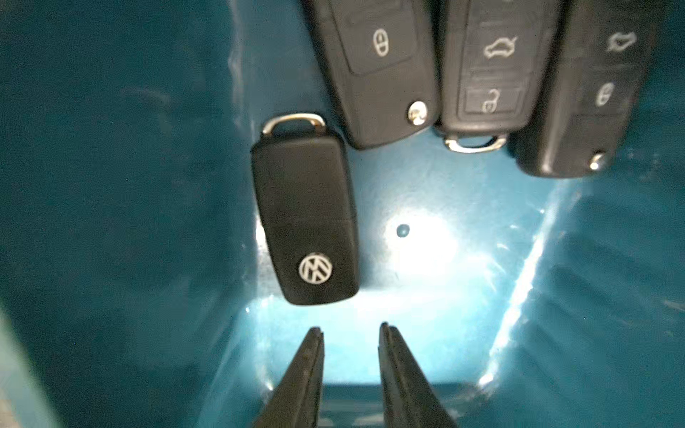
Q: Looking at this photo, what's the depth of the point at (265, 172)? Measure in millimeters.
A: 76
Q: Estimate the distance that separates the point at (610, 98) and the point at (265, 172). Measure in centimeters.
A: 11
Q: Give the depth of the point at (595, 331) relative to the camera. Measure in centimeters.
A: 10
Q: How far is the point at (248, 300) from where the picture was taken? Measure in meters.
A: 0.11
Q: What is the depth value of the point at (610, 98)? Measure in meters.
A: 0.08
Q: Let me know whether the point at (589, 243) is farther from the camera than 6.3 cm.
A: Yes
